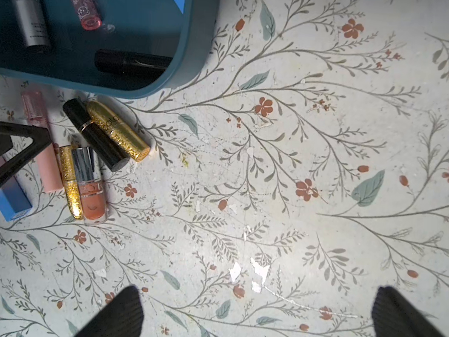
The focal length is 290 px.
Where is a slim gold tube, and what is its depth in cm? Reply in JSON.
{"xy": [122, 133], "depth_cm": 27.1}
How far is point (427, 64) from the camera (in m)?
0.213
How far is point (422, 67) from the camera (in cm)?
21.4
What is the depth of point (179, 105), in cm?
27.1
